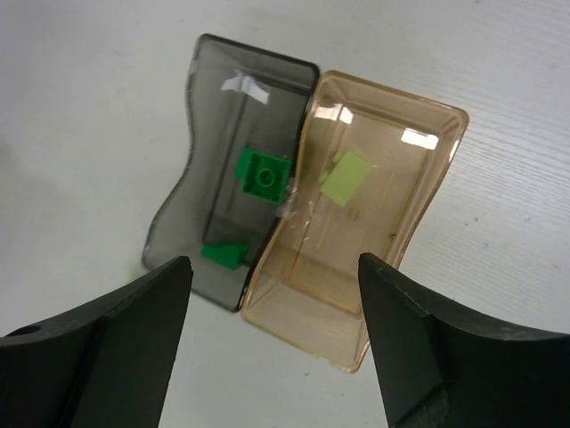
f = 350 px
How far back from the lens is pixel (257, 349)? Answer in a sentence.
The estimated depth of pixel (257, 349) from the camera is 30.1 centimeters.
From the camera, how far is pixel (193, 73)? Answer in a sentence.
From the viewpoint of this photo, pixel (193, 73) is 21.5 centimeters away.
How far is pixel (173, 56) from me, looking through this camera? Answer in a sentence.
The distance from the camera to pixel (173, 56) comes out to 28.8 centimeters.
Looking from the camera, how much further away is pixel (113, 45) than pixel (410, 100)? Answer in a sentence.
Pixel (113, 45) is more remote from the camera than pixel (410, 100) by 12.4 centimeters.
Please tell me the depth of pixel (500, 179) as seen from the camera. Tell me briefly.
The depth of pixel (500, 179) is 22.9 centimeters.
